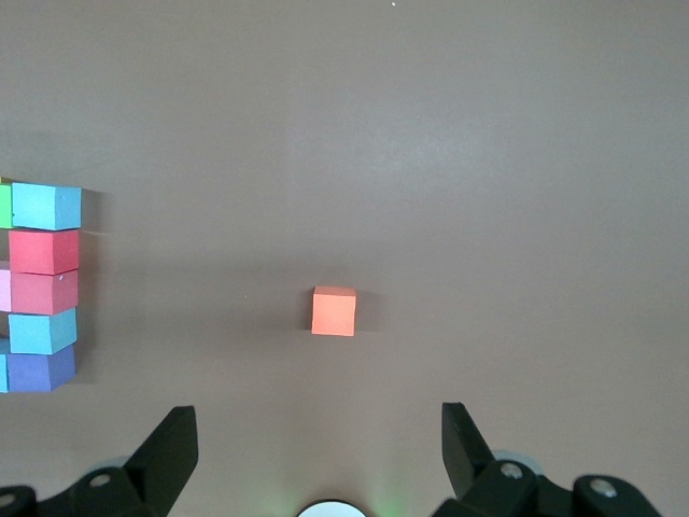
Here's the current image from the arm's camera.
Please estimate how far the surface at (x=233, y=324) lies from the surface at (x=478, y=187).
(A) 675 millimetres (B) 441 millimetres
Answer: B
Looking at this photo, what's the depth of the surface at (x=53, y=359)?
(A) 287 millimetres (B) 621 millimetres
Answer: B
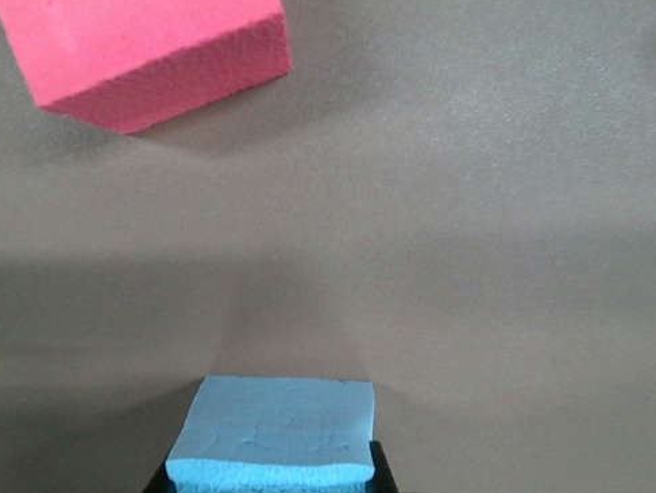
Please estimate how far the surface at (x=139, y=372) lies from the surface at (x=165, y=438).
(A) 12 millimetres (B) 26 millimetres
Answer: B
Looking at this photo, what's the depth of the surface at (x=354, y=281)?
(A) 89 millimetres (B) 180 millimetres
Answer: B
